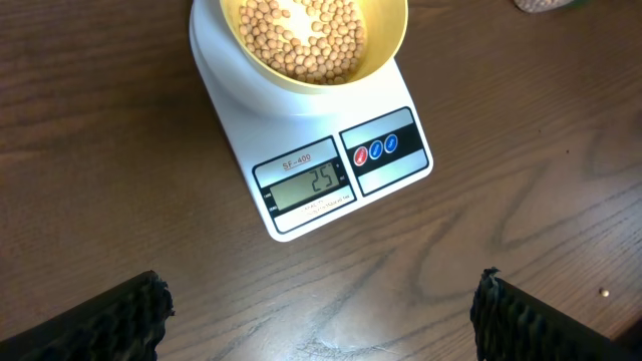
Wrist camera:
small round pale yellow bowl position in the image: (394, 40)
